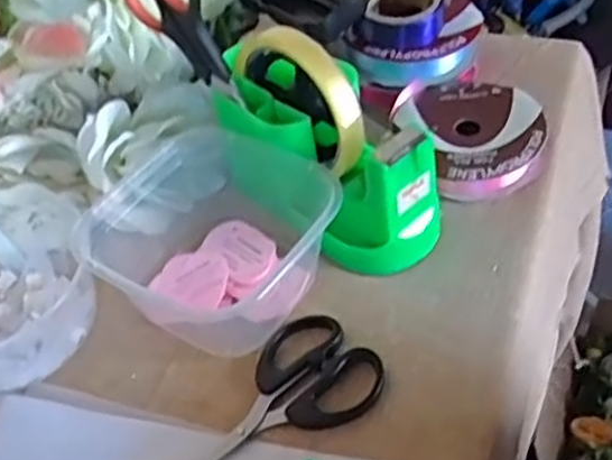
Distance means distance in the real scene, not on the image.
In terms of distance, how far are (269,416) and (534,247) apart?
0.607ft

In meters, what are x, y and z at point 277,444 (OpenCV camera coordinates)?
(-0.014, 0.103, 0.381)

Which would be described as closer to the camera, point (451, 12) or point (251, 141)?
point (251, 141)

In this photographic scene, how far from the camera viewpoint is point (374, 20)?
20.68 inches

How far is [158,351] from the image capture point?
1.414 feet

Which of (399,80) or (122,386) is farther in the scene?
(399,80)

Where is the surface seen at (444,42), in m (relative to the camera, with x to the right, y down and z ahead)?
(0.094, -0.127, 0.537)

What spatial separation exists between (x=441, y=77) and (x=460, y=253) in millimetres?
145

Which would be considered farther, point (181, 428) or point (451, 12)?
point (451, 12)

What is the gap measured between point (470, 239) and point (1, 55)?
0.300 meters

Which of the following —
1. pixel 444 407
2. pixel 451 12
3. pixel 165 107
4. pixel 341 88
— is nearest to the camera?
pixel 444 407

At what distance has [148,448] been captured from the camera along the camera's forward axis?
391 millimetres

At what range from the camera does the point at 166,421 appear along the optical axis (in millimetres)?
400

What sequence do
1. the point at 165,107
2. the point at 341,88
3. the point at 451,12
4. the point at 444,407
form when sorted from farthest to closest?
the point at 451,12 > the point at 165,107 > the point at 341,88 > the point at 444,407

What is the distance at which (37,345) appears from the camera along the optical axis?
0.438 meters

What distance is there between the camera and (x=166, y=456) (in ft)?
1.265

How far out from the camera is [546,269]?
0.466 m

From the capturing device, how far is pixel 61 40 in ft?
1.561

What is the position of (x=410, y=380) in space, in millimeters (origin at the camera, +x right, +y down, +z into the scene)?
(53, 76, 399)

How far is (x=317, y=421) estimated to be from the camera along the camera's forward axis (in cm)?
38.5

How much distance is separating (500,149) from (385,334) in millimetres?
141

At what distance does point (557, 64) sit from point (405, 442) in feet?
1.017

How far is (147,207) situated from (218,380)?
0.125 m
